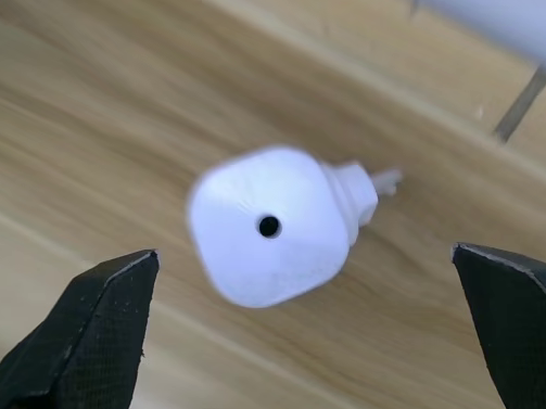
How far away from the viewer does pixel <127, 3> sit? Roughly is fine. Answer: ~8 inches
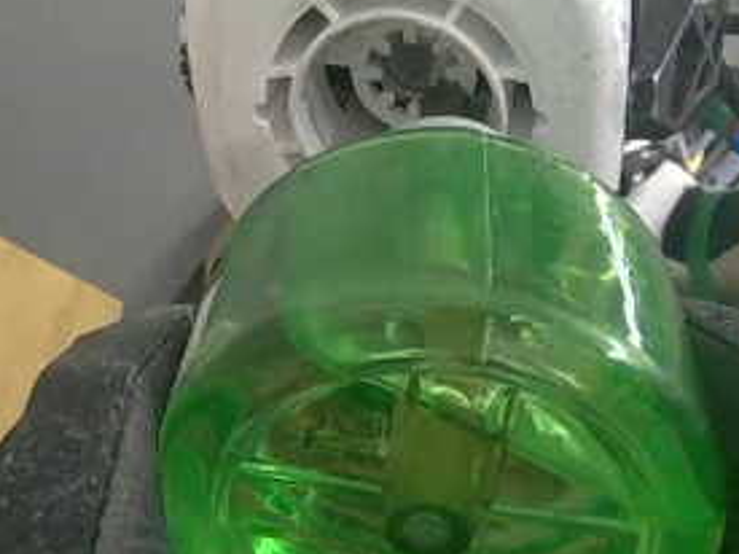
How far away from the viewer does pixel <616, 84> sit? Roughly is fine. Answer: ~5 inches
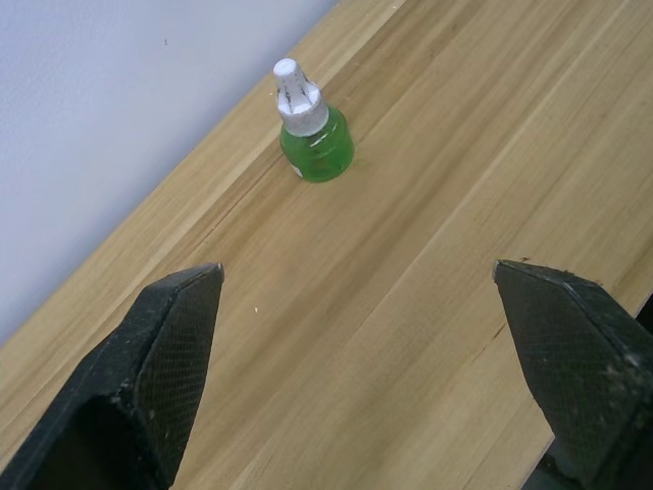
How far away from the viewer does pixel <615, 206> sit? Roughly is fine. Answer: ~8 inches
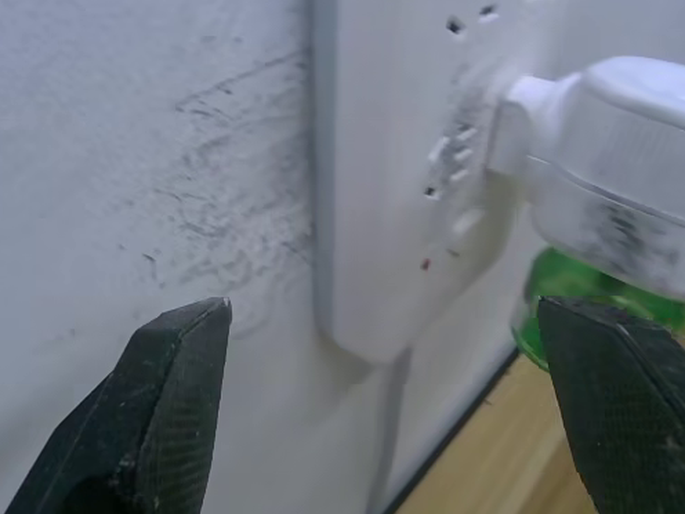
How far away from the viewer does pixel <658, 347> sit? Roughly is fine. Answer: ~3 inches
